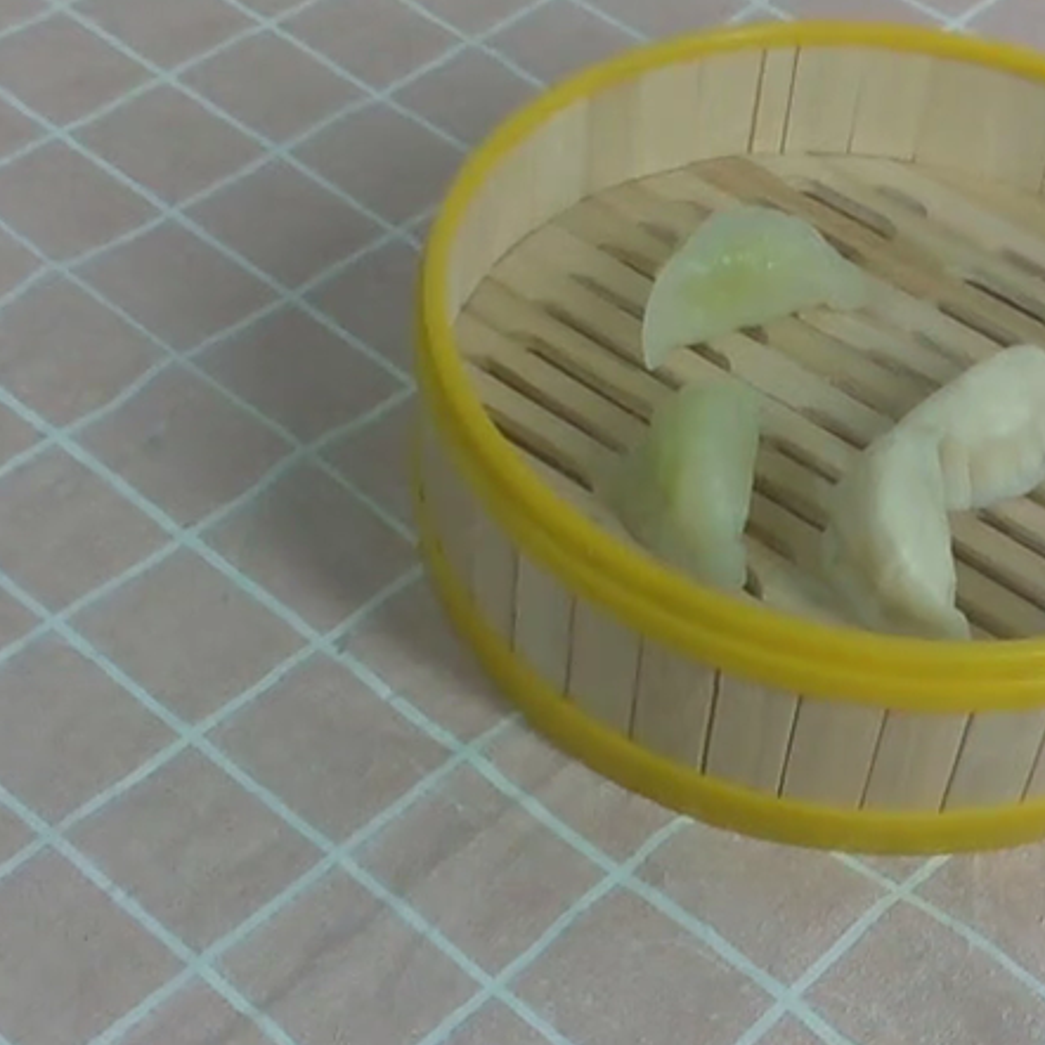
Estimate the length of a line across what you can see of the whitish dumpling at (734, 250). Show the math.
Real span ≈ 2.9 cm
Edges: (723, 210), (757, 326)
Apparent span = sqrt((757 - 723)^2 + (326 - 210)^2) = 121 px
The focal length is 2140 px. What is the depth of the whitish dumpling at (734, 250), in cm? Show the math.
Distance from the camera = focal length * real span / apparent span = 2140 * 2.9 / 121 = 51.3 cm
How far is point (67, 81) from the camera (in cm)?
62.7
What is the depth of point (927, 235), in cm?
55.7
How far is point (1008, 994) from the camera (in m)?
0.455
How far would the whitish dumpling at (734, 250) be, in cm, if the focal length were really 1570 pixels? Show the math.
Distance from the camera = focal length * real span / apparent span = 1570 * 2.9 / 121 = 37.6 cm
